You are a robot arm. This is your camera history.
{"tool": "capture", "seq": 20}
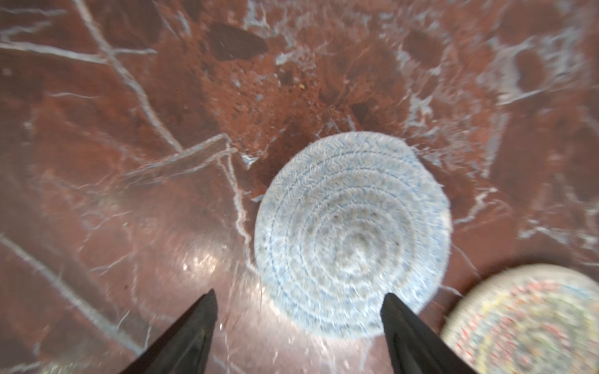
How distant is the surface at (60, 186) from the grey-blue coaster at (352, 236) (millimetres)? ~155 mm.
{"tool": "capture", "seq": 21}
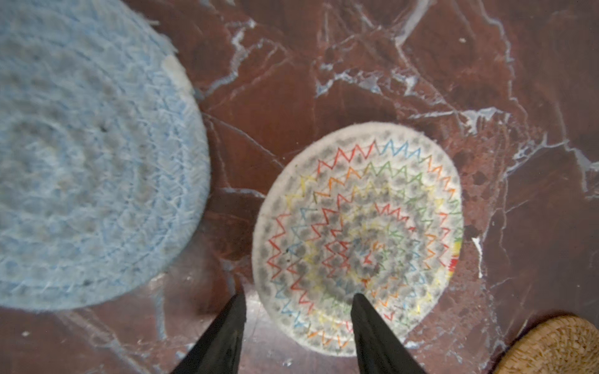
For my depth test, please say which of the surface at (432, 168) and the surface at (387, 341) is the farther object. The surface at (432, 168).
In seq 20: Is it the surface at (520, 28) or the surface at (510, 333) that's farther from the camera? The surface at (510, 333).
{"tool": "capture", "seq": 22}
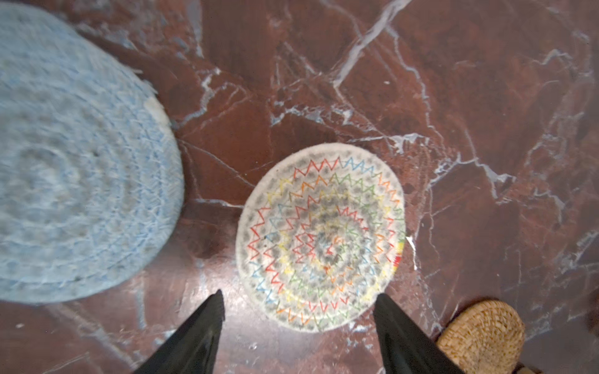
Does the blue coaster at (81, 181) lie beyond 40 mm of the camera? Yes.
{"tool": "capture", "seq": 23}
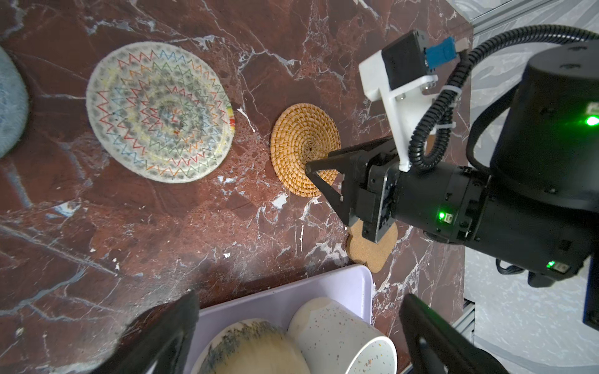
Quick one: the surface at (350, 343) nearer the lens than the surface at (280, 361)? No.
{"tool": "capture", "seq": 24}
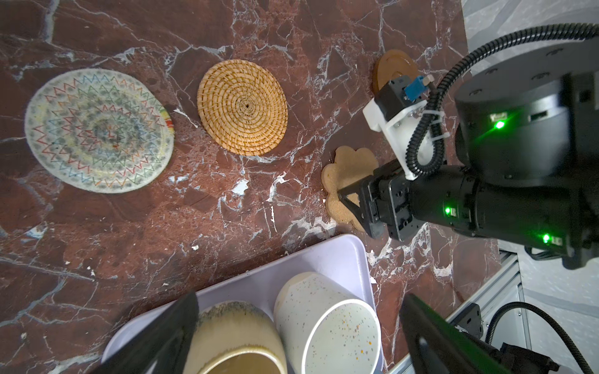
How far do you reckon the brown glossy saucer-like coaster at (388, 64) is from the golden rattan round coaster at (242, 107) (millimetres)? ~257 mm.
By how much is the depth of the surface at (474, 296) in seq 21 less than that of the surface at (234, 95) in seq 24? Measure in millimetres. 120 mm.
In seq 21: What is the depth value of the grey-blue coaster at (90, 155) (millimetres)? ~69 mm.
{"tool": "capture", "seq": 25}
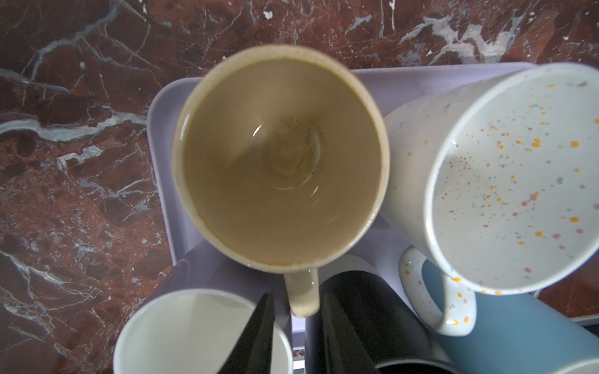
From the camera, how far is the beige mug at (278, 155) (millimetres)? ~147 mm.
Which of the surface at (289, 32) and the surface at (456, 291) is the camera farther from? The surface at (289, 32).
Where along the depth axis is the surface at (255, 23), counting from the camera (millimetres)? ~152 mm.
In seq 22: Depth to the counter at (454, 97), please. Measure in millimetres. ~134 mm.
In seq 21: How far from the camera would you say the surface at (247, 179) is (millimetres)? ~87 mm.
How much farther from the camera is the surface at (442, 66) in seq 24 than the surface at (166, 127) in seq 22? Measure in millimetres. 338 mm.
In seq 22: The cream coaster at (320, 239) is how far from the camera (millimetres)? ~119 mm.
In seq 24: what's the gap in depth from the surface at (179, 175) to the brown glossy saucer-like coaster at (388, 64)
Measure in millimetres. ~123 mm.
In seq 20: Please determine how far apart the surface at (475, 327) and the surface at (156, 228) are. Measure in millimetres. ~188 mm.
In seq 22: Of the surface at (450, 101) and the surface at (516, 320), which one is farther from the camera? The surface at (516, 320).
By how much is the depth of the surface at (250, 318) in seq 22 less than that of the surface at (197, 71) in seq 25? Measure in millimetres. 32 mm.
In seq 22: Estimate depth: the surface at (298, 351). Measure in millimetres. ~138 mm.
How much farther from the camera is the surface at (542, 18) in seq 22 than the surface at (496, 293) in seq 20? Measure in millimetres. 23 mm.
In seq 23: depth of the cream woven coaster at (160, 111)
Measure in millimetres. ~173 mm.
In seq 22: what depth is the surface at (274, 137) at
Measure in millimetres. ~110 mm.
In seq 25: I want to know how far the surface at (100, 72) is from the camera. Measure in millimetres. ~153 mm.
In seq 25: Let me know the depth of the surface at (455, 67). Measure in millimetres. ~154 mm.
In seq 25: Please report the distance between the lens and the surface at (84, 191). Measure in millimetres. ~170 mm.
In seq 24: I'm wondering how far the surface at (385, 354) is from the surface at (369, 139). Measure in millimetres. ~329 mm.
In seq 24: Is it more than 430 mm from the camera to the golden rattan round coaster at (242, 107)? No.
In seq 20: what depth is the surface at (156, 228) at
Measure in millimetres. ~115 mm.
